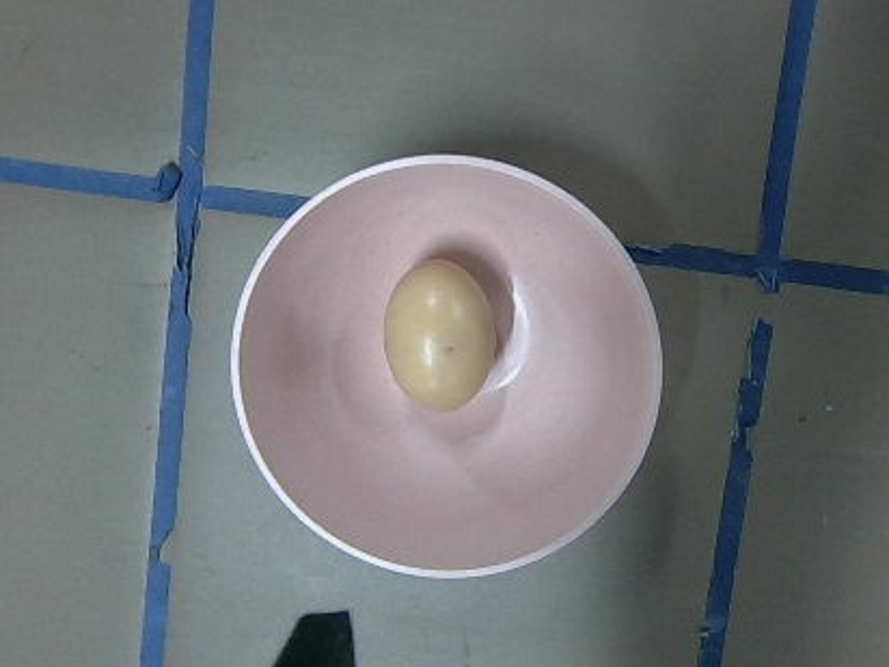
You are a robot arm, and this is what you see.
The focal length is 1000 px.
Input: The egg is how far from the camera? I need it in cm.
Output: 36.1 centimetres
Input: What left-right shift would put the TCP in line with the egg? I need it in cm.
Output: left 6.3 centimetres
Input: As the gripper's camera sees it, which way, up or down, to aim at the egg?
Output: up
